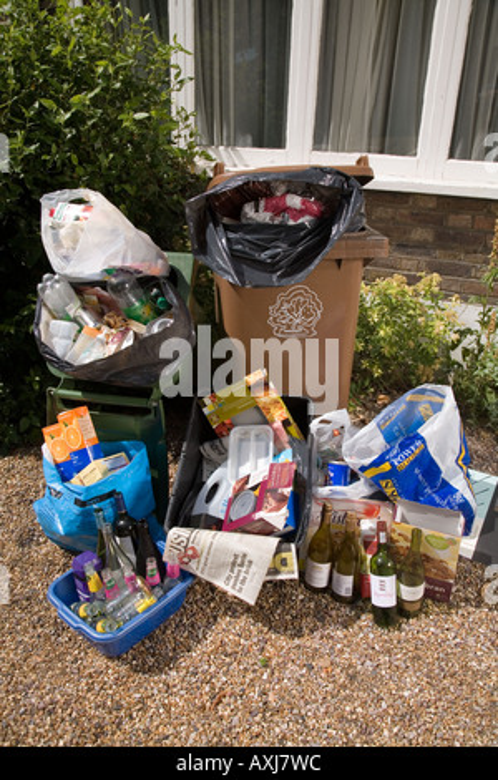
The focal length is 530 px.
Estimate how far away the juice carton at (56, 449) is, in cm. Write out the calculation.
Edges: (49, 425), (69, 481)
True span: about 22.6 cm
Span in pixels = sqrt((69 - 49)^2 + (481 - 425)^2) = 59 px
Distance from the camera = focal length * true span / span in pixels = 530 * 22.6 / 59 = 203.0 cm
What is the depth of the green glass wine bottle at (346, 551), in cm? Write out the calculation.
Edges: (352, 513), (340, 601)
True span: about 32.7 cm
Span in pixels = sqrt((352 - 340)^2 + (601 - 513)^2) = 89 px
Distance from the camera = focal length * true span / span in pixels = 530 * 32.7 / 89 = 194.7 cm
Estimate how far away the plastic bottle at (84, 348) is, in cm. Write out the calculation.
Edges: (94, 327), (75, 365)
True span: about 16.6 cm
Span in pixels = sqrt((94 - 75)^2 + (365 - 327)^2) = 42 px
Distance from the camera = focal length * true span / span in pixels = 530 * 16.6 / 42 = 209.5 cm
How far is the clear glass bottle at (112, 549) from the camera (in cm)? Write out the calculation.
Edges: (94, 511), (129, 576)
True span: about 26.8 cm
Span in pixels = sqrt((129 - 94)^2 + (576 - 511)^2) = 74 px
Distance from the camera = focal length * true span / span in pixels = 530 * 26.8 / 74 = 191.9 cm
